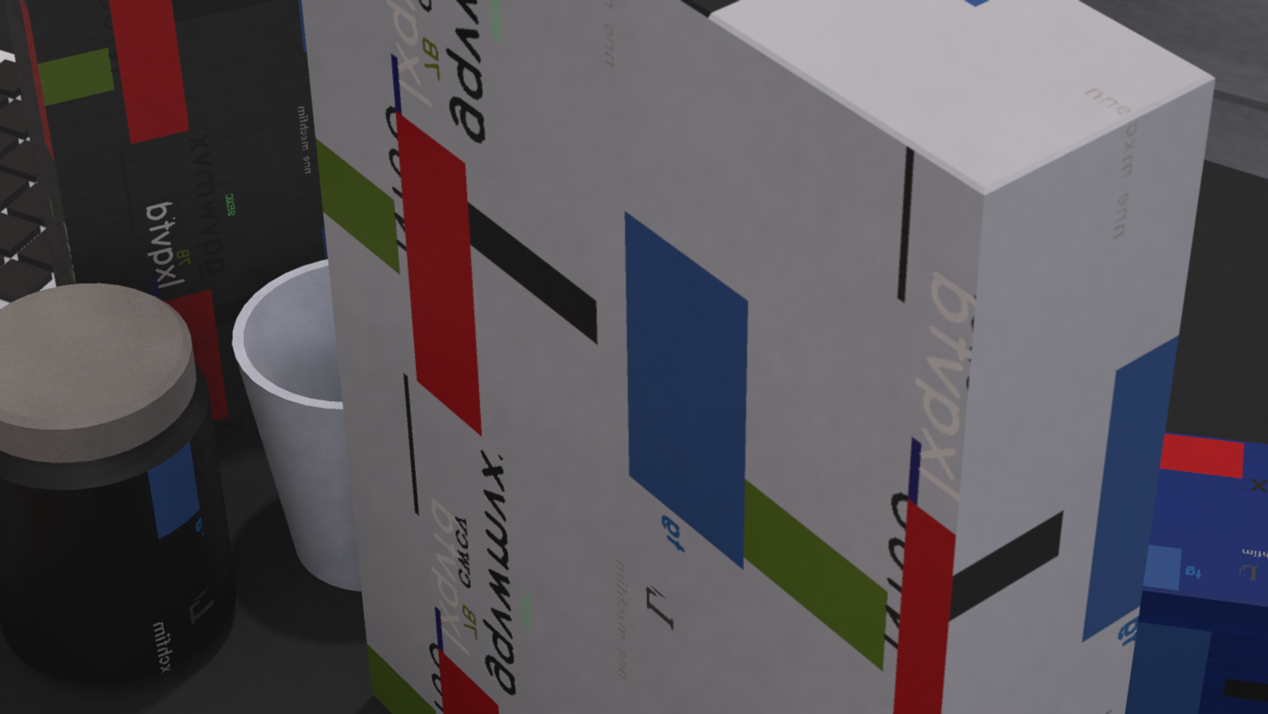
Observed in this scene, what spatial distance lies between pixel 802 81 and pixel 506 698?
0.25 m

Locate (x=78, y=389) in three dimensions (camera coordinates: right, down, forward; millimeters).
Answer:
(-143, 8, 705)

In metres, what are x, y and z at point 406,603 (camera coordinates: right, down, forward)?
(-0.059, 0.063, 0.707)

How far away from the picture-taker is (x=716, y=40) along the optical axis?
0.49 m

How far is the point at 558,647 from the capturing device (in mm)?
644

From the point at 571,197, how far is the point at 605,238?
0.46 inches

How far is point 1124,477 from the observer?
518 mm

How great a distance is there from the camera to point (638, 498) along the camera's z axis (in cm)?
58.1

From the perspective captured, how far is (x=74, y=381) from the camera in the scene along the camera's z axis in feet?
2.32

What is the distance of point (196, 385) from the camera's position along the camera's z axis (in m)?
0.73

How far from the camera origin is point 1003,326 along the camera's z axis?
0.47m

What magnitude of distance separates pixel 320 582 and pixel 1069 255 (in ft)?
1.21

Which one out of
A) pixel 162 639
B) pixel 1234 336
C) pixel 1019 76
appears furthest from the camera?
pixel 1234 336

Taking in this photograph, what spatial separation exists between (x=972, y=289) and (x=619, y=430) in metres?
0.14

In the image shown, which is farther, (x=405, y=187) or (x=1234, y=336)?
(x=1234, y=336)

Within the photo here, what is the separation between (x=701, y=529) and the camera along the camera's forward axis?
1.853ft

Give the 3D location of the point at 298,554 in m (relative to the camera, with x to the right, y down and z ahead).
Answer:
(-0.097, 0.057, 0.795)

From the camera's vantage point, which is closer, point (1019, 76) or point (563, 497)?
point (1019, 76)

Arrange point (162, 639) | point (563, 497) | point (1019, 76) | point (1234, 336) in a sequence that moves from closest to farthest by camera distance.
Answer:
point (1019, 76) → point (563, 497) → point (162, 639) → point (1234, 336)

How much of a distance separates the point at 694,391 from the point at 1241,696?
0.720ft

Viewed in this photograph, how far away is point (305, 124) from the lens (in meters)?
0.78
